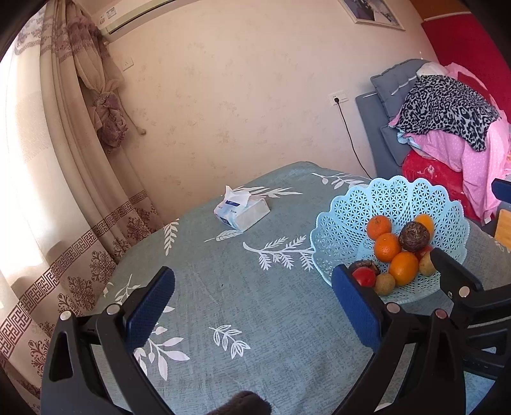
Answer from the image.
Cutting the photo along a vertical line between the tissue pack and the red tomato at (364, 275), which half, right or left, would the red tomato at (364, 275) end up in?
right

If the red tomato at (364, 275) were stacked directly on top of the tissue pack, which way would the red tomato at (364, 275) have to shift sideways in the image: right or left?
left

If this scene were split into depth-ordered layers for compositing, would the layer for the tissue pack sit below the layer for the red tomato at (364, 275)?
yes

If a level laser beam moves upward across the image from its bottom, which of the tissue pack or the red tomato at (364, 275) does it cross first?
the red tomato

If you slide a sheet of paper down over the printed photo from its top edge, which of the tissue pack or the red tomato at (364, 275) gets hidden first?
the tissue pack

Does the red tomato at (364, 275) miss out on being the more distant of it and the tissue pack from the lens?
yes

